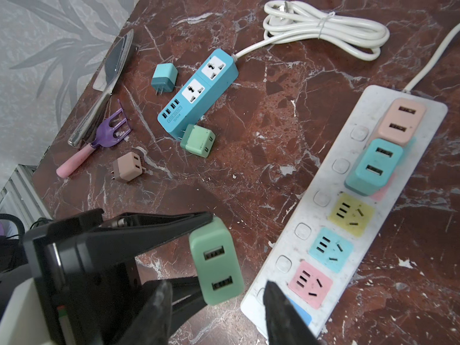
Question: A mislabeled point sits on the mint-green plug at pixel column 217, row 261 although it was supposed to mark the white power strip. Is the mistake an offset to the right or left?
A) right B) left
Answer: B) left

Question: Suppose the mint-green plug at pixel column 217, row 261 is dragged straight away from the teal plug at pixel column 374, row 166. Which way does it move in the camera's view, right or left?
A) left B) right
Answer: A) left

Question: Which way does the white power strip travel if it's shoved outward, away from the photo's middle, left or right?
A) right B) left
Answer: A) right

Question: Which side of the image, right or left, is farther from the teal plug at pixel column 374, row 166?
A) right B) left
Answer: B) left

